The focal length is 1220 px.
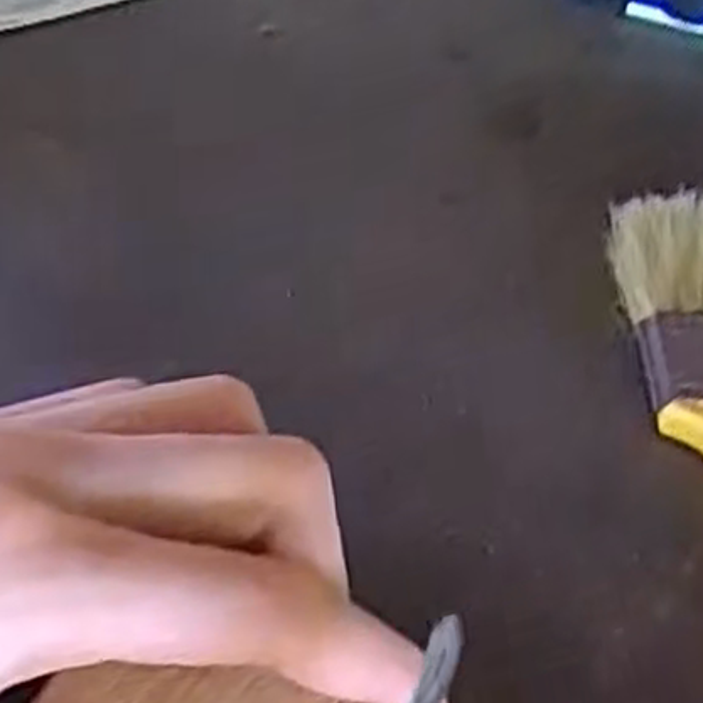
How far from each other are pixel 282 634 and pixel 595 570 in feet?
0.325

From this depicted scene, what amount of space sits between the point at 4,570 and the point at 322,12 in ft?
0.863

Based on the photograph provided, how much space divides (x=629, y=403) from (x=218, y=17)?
0.183 meters

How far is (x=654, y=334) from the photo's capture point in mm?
286

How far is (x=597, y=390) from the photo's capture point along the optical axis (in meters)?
0.284

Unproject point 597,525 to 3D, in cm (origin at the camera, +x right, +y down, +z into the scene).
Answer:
(5.3, 3.8, 26.5)

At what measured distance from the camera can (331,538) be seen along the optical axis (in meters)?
0.200

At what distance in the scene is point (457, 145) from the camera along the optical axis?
34.5 cm

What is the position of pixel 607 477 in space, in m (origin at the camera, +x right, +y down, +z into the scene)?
(0.057, 0.028, 0.271)

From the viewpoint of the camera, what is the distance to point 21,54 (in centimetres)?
36.3

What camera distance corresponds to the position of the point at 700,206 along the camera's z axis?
0.305m

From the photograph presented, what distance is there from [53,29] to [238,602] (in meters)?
0.238

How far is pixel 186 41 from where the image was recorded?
37.6 cm

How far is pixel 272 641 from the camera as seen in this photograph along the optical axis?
0.599ft

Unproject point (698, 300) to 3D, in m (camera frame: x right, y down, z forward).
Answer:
(0.080, -0.011, 0.290)

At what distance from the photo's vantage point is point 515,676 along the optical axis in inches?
9.71
